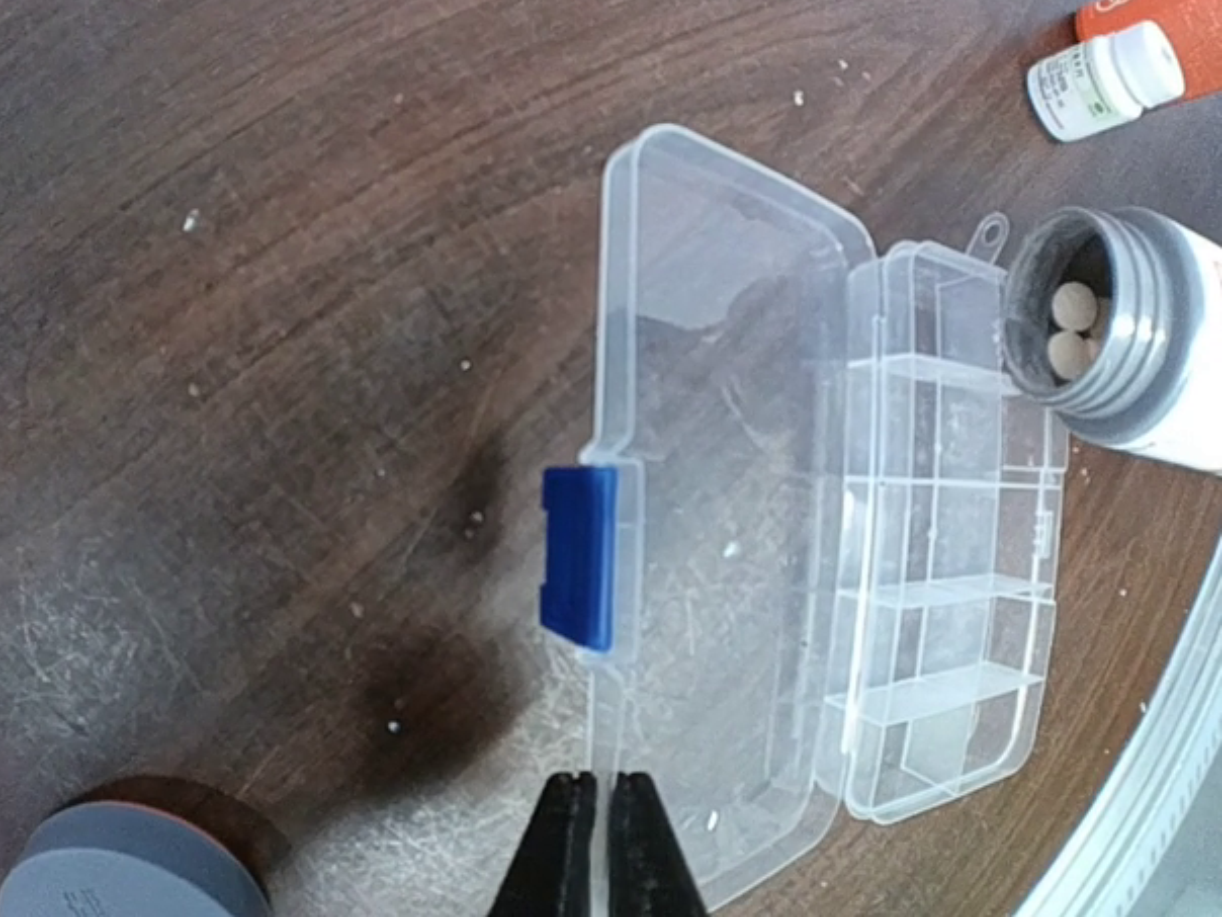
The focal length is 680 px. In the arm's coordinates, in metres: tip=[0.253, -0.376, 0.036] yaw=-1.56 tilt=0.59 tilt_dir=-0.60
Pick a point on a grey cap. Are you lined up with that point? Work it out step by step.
Grey cap: pixel (132, 879)
Going straight down, the gripper lands at: (548, 743)
Offset right in the picture ≈ -0.074 m
Offset up in the picture ≈ -0.015 m
Picture right, in the arm's axes = (cos(yaw), sin(yaw)) = (cos(-1.56), sin(-1.56)) = (0.011, -1.000)
Picture up, in the arm's axes = (-sin(yaw), cos(yaw)) = (1.000, 0.011)
Move = offset right × picture right + offset up × picture up = -0.074 × (0.011, -1.000) + (-0.015) × (1.000, 0.011) = (-0.016, 0.074) m
New position = tip + move = (0.253, -0.376) + (-0.016, 0.074) = (0.237, -0.302) m
Distance to move = √((-0.016)² + 0.074²) = 0.076 m
Lined up (within 0.02 m)? 0.076 ≥ 0.02, so no
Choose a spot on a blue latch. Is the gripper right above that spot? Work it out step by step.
Blue latch: pixel (579, 555)
Going straight down, the gripper lands at: (548, 743)
Offset right in the picture ≈ -0.004 m
Offset up in the picture ≈ 0.039 m
Picture right, in the arm's axes = (cos(yaw), sin(yaw)) = (cos(-1.56), sin(-1.56)) = (0.011, -1.000)
Picture up, in the arm's axes = (-sin(yaw), cos(yaw)) = (1.000, 0.011)
Move = offset right × picture right + offset up × picture up = -0.004 × (0.011, -1.000) + 0.039 × (1.000, 0.011) = (0.039, 0.004) m
New position = tip + move = (0.253, -0.376) + (0.039, 0.004) = (0.292, -0.372) m
Distance to move = √(0.039² + 0.004²) = 0.039 m
Lined up (within 0.02 m)? 0.039 ≥ 0.02, so no
